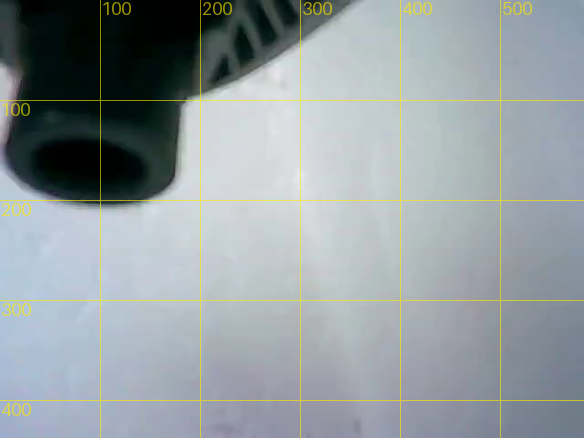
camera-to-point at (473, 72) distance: 195 millimeters
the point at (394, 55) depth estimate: 196 millimeters
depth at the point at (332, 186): 211 millimeters
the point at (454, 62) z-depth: 194 millimeters
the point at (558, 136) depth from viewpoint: 199 millimeters
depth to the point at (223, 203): 216 millimeters
